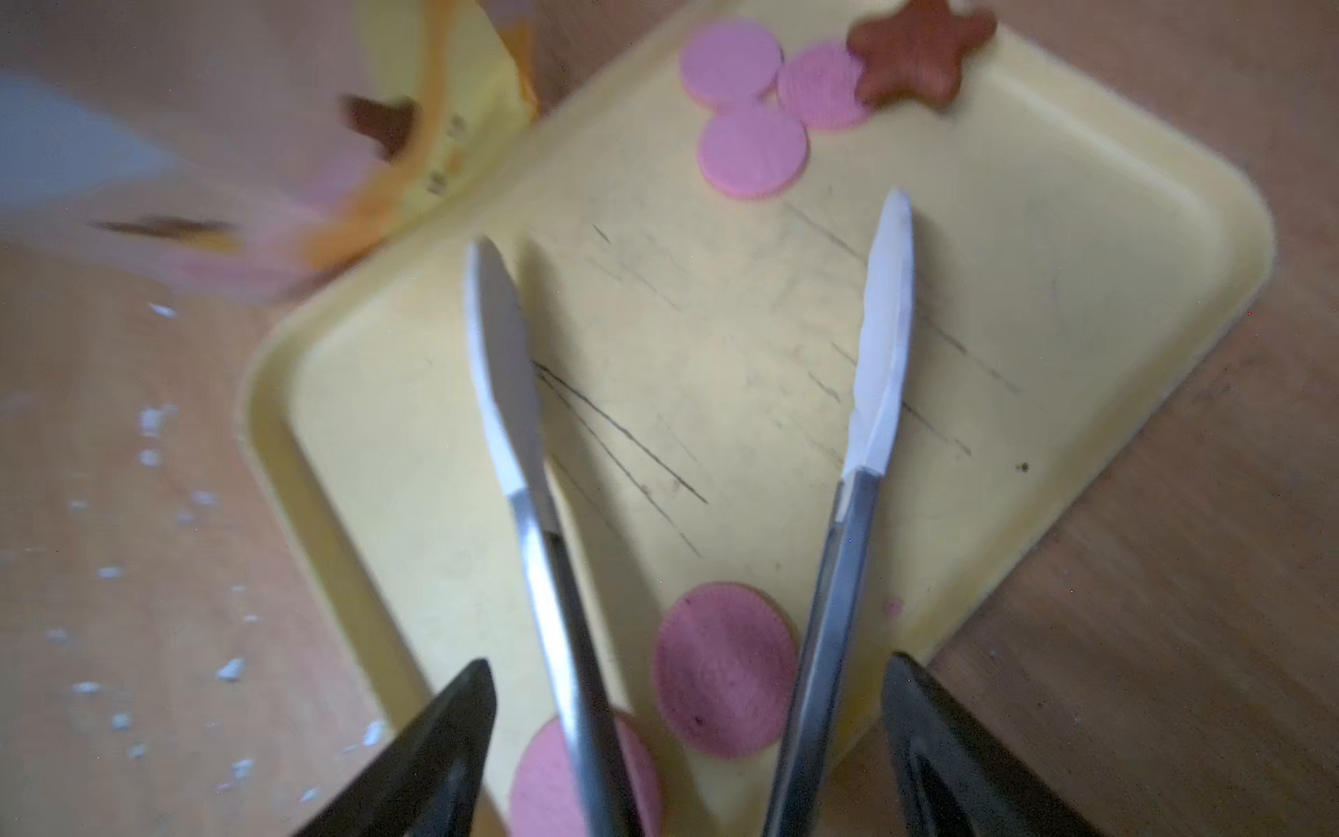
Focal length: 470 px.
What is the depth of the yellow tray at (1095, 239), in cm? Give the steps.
True size: about 31.4 cm
Edges: (394, 723), (1018, 37)
Apparent size = sqrt((1018 - 394)^2 + (723 - 37)^2) = 927 px
Distance = focal length * true size / apparent size = 470 * 31.4 / 927 = 15.9 cm
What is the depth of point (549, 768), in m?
0.135
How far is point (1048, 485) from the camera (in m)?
0.143
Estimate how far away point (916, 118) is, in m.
0.185
